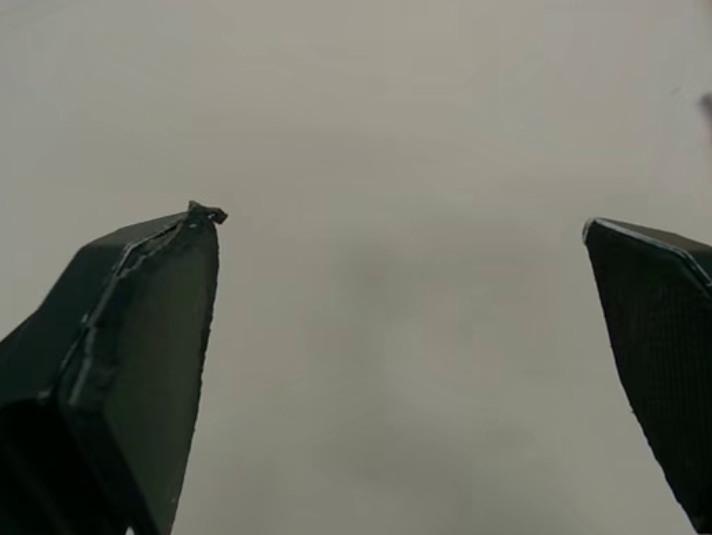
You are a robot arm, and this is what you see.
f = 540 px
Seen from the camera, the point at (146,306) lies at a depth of 6.6 cm.
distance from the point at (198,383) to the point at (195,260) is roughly 2.0 cm
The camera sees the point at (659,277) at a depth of 7.3 cm.
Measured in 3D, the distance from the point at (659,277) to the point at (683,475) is 2.7 cm.
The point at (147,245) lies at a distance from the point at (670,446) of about 7.6 cm.
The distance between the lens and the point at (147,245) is 7.2 cm.
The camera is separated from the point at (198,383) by 8.7 cm.
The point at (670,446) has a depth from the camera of 7.1 cm.
